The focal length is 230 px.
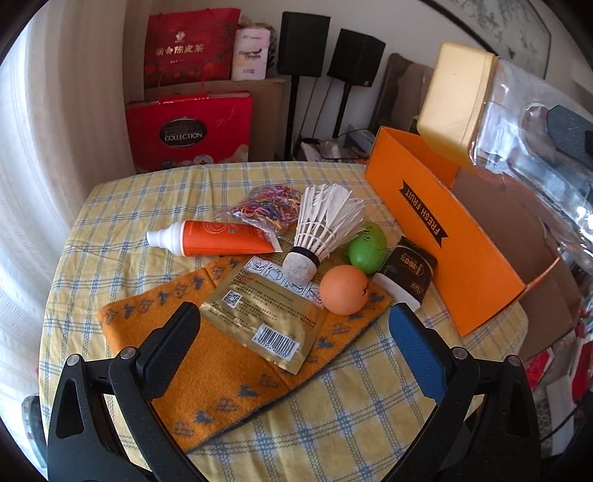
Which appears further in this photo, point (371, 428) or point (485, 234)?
point (485, 234)

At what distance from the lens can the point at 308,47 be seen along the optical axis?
50.3 cm

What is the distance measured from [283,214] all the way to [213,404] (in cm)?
17.8

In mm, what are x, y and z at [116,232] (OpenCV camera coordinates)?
(-203, -8, 205)

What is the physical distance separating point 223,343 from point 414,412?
160 millimetres

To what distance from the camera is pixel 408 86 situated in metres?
0.747

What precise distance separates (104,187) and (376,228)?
383 mm

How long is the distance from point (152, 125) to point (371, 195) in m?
0.481

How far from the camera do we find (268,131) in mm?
604

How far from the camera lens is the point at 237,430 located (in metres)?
0.108

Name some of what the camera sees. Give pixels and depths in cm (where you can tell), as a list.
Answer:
- checked tablecloth (111,230): 20.4 cm
- shuttlecock (326,226): 17.9 cm
- orange box (445,237): 20.3 cm
- jar (460,100)
- orange patterned cloth (222,375): 12.5 cm
- gold sachet (271,312): 16.6 cm

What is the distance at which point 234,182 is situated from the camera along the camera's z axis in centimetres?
29.4

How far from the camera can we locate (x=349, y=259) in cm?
21.0

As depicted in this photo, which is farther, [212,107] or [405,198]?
[212,107]

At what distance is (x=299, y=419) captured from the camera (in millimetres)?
121

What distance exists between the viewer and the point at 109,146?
29.5 cm

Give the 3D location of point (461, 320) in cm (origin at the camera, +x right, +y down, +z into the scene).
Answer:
(17.2, 8.3, 17.8)
